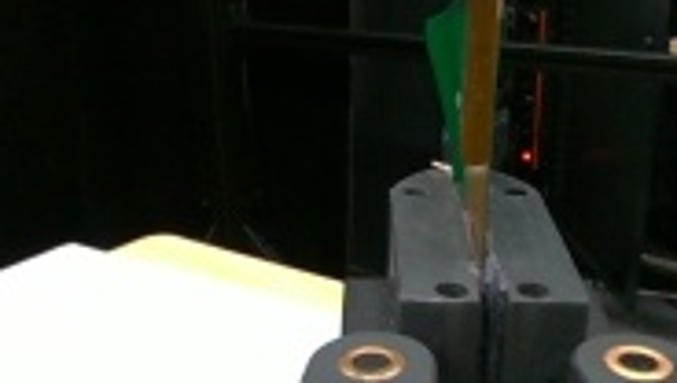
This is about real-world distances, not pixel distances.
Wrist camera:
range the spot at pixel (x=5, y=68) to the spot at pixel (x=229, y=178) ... 486 mm
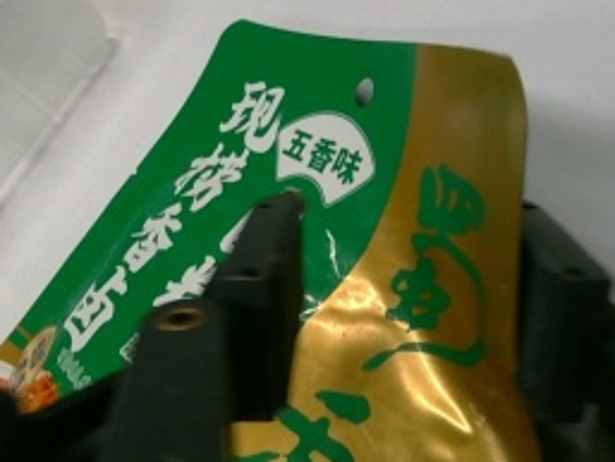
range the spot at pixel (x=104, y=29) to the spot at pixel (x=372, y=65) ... 183 mm
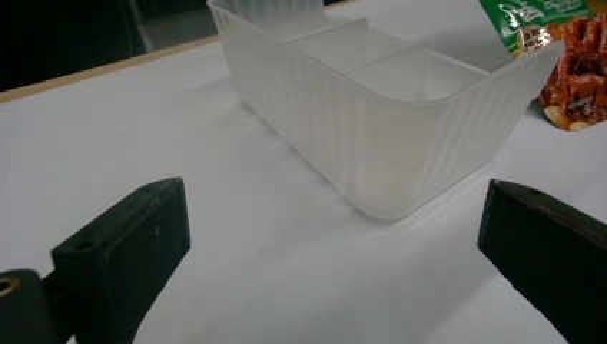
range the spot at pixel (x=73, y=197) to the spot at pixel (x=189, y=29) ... 1630 mm
